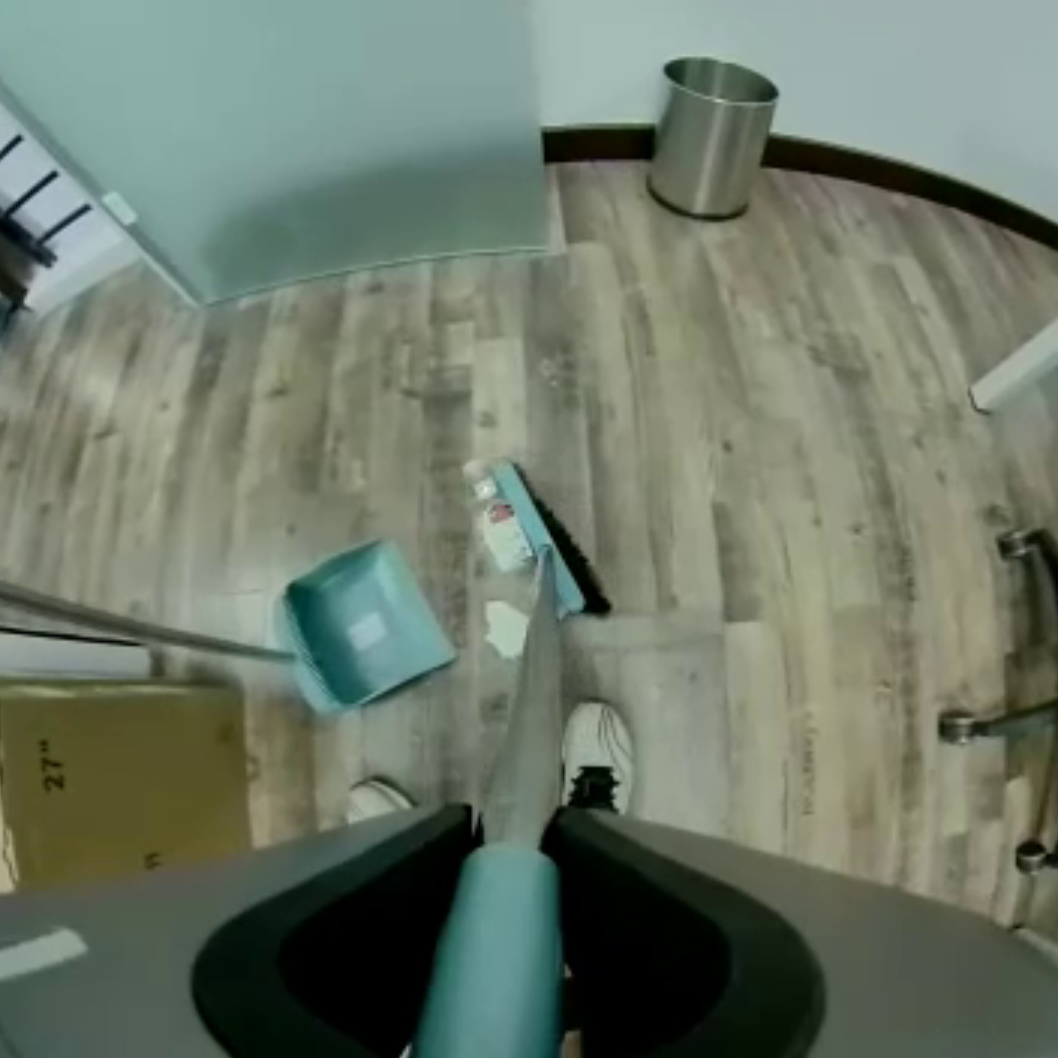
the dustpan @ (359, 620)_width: 0.23 m
